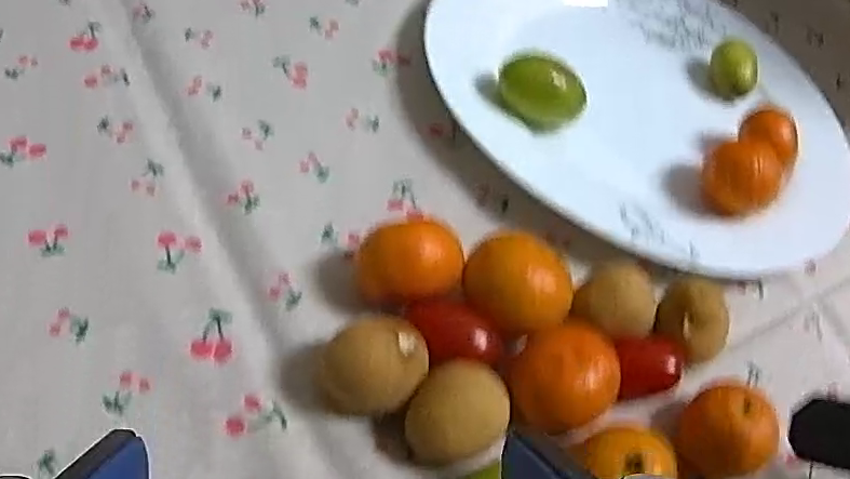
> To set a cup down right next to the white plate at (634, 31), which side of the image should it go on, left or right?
Right.
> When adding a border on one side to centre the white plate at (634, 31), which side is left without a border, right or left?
Left.
